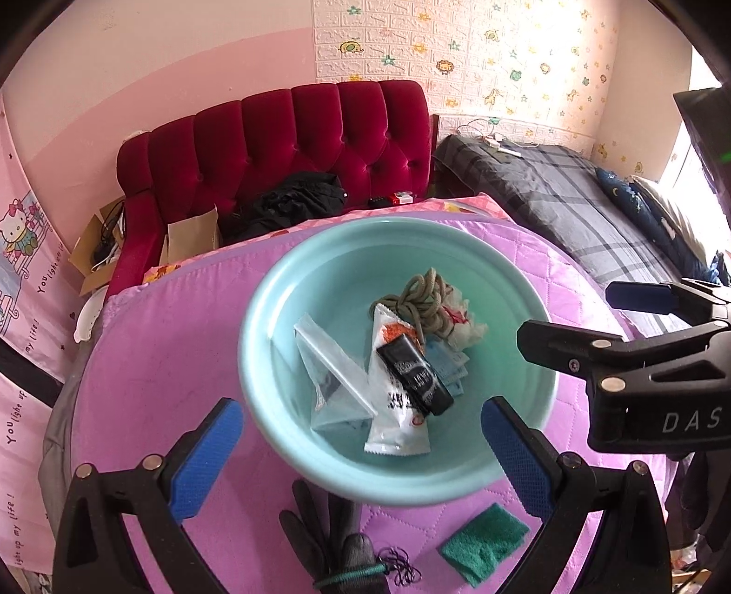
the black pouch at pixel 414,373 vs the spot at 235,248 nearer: the black pouch at pixel 414,373
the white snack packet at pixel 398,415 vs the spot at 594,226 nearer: the white snack packet at pixel 398,415
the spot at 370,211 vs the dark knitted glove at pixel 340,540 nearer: the dark knitted glove at pixel 340,540
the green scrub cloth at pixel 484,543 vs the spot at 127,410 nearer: the green scrub cloth at pixel 484,543
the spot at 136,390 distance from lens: 25.4 centimetres
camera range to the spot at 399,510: 20.6 centimetres
